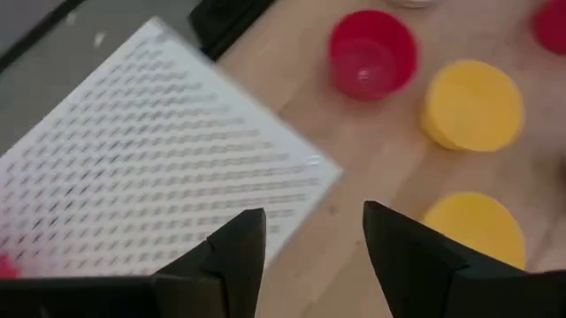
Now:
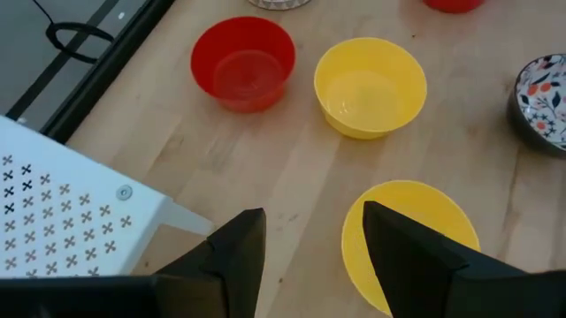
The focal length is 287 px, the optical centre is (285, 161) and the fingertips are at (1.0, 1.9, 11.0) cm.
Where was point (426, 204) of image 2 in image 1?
[491, 218]
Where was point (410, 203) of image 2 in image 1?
[477, 214]
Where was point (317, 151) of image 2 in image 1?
[406, 149]
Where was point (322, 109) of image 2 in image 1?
[424, 117]
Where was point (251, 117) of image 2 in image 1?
[357, 105]
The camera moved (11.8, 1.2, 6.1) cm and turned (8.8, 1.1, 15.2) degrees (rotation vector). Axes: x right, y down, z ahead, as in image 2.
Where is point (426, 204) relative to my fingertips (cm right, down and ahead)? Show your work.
In image 1: (491, 218)
Lens distortion: small
Without the rotation = (491, 218) rotated by (-8.8, -1.1, -15.2) degrees = (502, 207)
Shift in x = 502 - 426 = 76 px
Pixels from centre = 502 - 285 = 217 px
Depth = (focal length * move right - pixels from centre * move ahead) / shift = (287 * 11.8 - 217 * 6.1) / 76 = (3386.6 - 1323.7) / 76 = 2062.9 / 76 = 27.1 cm
Right of the camera = (x - centre x) * depth / focal length = (426 - 285) * 27.1 / 287 = 13.3 cm
Down from the camera = (y - centre y) * depth / focal length = (204 - 161) * 27.1 / 287 = 4.1 cm
Offset = (right, down, depth) - fingertips = (13.3, 4.1, 27.1) - (1.0, 1.9, 11.0) = (12.3, 2.2, 16.1) cm
Would the fingertips close on that exact spot? no
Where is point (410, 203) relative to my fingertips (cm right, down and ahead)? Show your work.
In image 1: (477, 214)
Lens distortion: small
Without the rotation = (477, 214) rotated by (-8.8, -1.1, -15.2) degrees = (487, 206)
Shift in x = 487 - 410 = 77 px
Pixels from centre = 487 - 285 = 202 px
Depth = (focal length * move right - pixels from centre * move ahead) / shift = (287 * 11.8 - 202 * 6.1) / 77 = (3386.6 - 1232.2) / 77 = 2154.4 / 77 = 28.0 cm
Right of the camera ≈ 12.4 cm
Down from the camera ≈ 4.1 cm
Offset = (right, down, depth) - fingertips = (12.4, 4.1, 28.0) - (1.0, 1.9, 11.0) = (11.4, 2.2, 17.0) cm
Would the fingertips close on that exact spot? no
